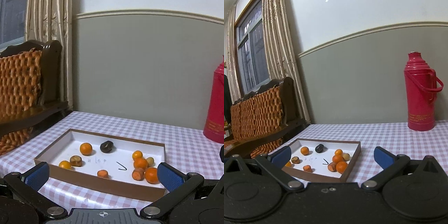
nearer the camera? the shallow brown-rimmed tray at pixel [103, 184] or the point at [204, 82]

The shallow brown-rimmed tray at pixel [103, 184].

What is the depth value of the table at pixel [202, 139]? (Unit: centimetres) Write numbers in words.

Sixty-two centimetres.

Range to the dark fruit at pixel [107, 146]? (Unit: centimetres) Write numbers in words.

Forty-nine centimetres.

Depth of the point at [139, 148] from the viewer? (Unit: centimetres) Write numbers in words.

Fifty centimetres.

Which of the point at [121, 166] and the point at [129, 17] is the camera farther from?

The point at [129, 17].

